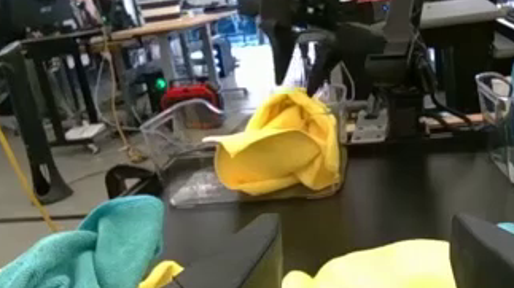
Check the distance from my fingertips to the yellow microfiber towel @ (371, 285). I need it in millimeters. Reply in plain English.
The gap from the gripper tips to the yellow microfiber towel @ (371, 285) is around 215 millimeters.
